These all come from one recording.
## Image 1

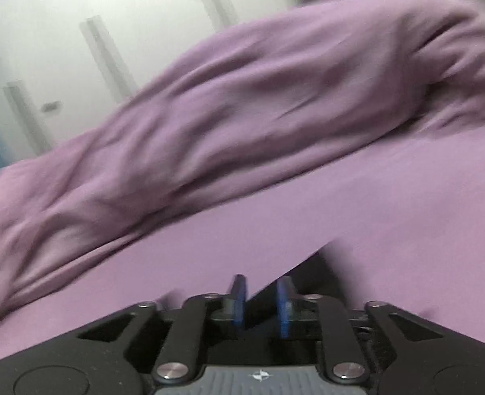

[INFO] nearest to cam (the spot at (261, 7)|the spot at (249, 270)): spot at (249, 270)
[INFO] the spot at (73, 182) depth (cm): 50.7
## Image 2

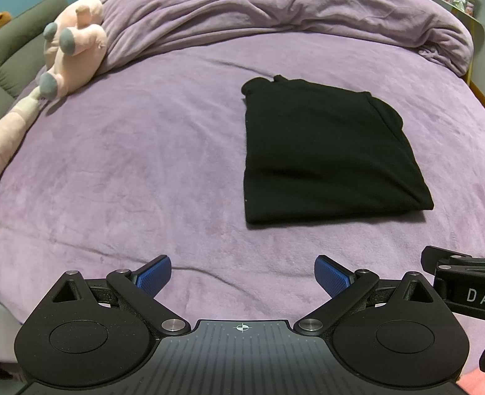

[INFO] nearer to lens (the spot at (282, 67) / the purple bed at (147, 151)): purple bed at (147, 151)
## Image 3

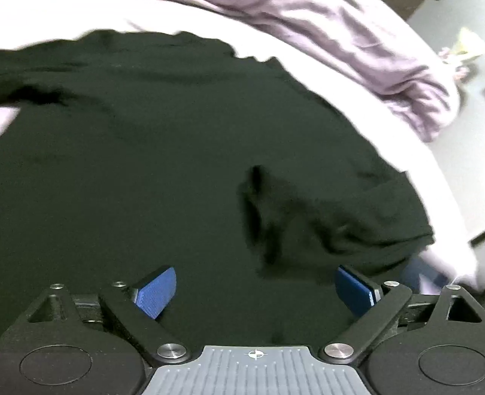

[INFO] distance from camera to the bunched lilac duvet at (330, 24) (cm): 54.8
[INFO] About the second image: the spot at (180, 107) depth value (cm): 39.0
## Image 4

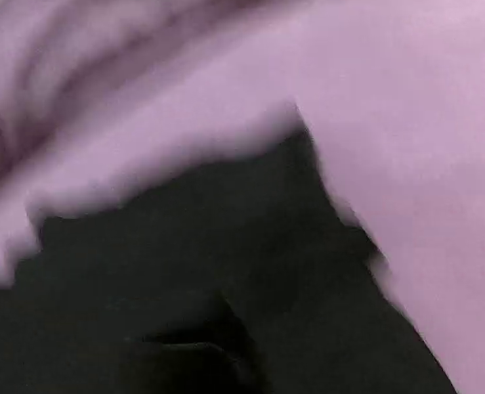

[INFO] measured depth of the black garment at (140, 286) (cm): 25.7
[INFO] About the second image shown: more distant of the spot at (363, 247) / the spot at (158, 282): spot at (363, 247)
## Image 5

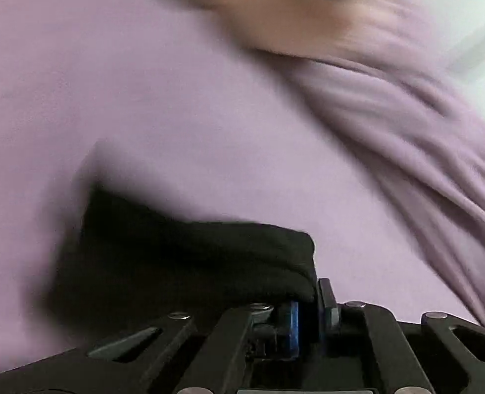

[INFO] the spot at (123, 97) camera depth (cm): 29.5
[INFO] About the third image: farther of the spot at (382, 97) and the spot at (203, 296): spot at (382, 97)
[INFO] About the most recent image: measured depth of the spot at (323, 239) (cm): 37.7
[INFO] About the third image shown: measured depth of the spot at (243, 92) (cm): 34.7
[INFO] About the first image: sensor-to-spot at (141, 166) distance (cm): 42.2
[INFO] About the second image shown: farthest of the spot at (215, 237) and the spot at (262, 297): spot at (215, 237)
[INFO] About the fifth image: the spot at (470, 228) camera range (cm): 52.5
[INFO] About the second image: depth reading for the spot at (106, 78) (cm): 55.7
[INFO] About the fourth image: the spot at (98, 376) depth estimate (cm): 21.9
